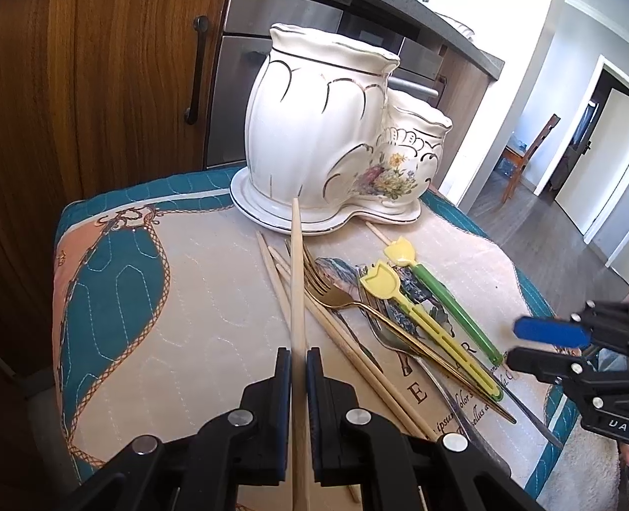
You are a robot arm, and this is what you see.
Prompt: how far the spot at (525, 240) from the spot at (419, 317)
(in centimeters)
Response: 209.2 cm

Prompt: how far the spot at (195, 379) from the spot at (286, 79)
(in centimeters)
Response: 17.3 cm

Prompt: how far the spot at (380, 168) from the spot at (384, 191)
(in centimeters)
Response: 2.7 cm

Prompt: Estimate the camera's range to the spot at (380, 168). (in centimeters)
Response: 22.1 cm

Prompt: Verify: the spot at (541, 178) has smaller depth from the camera than the spot at (195, 379).
Response: no

Prompt: What depth does the camera see the spot at (384, 191) at, in centimeters?
Response: 24.3 cm

